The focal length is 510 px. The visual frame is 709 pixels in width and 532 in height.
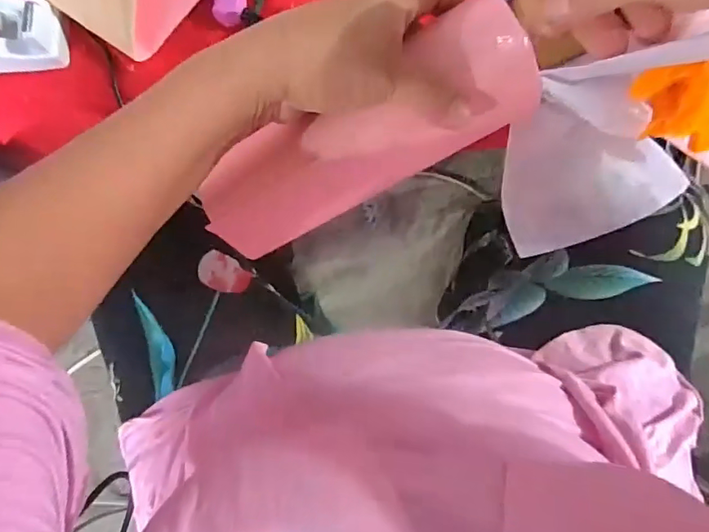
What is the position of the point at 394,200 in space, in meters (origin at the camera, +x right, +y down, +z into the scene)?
(0.066, -0.117, 0.923)

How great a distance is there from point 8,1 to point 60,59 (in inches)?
2.23

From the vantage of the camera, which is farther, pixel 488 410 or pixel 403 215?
pixel 403 215

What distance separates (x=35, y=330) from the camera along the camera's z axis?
22.2 centimetres

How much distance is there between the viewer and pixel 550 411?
34.4 cm

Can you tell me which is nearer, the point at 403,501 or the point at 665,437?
the point at 403,501

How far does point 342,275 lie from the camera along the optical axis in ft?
3.068

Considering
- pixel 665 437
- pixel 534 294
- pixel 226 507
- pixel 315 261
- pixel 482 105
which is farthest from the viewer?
pixel 315 261

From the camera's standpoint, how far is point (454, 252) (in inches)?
36.72

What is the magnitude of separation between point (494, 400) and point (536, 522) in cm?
12.1

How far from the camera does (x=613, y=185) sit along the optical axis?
0.305 m

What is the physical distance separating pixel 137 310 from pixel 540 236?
0.305 metres

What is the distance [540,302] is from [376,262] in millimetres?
512

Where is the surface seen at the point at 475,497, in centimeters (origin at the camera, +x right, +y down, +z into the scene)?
(4.9, 9.6, 22.2)

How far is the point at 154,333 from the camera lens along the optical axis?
39.8cm

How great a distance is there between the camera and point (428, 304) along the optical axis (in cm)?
94.7

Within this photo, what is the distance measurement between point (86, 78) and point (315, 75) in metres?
0.300

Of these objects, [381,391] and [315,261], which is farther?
[315,261]

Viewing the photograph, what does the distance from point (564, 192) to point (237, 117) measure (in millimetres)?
194

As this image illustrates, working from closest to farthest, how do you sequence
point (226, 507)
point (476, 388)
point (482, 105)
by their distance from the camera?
point (226, 507), point (482, 105), point (476, 388)

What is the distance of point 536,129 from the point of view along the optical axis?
1.025 feet

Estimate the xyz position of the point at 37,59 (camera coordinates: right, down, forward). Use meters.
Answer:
(-0.264, -0.172, 0.392)

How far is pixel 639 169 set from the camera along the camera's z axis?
0.310 m
